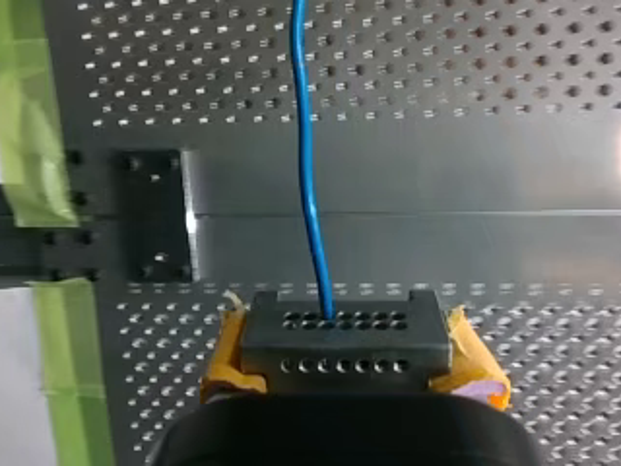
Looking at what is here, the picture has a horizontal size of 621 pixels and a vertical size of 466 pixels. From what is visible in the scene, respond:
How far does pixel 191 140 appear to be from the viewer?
429 mm

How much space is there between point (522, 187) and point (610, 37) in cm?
10.7

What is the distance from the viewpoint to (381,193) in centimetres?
41.4

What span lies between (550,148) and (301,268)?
0.631 feet

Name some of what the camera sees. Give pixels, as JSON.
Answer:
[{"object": "blue cable", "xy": [307, 166]}]

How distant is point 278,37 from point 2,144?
0.221 meters

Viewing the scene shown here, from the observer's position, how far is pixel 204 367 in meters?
0.460

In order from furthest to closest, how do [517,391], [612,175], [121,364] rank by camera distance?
[121,364], [517,391], [612,175]

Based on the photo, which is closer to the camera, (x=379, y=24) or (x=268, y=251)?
(x=379, y=24)

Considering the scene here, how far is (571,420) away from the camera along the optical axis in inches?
16.54

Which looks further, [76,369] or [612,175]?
[76,369]

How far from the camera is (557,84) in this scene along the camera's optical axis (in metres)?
0.382

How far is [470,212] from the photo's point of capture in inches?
15.99

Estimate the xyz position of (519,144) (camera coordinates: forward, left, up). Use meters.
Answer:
(0.393, -0.141, 0.060)

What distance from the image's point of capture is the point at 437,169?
404 mm

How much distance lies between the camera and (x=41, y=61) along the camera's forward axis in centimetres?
43.5

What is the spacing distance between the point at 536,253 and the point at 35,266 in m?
0.380

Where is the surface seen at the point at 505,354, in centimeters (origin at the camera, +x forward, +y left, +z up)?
(42.0, -14.2, -8.9)
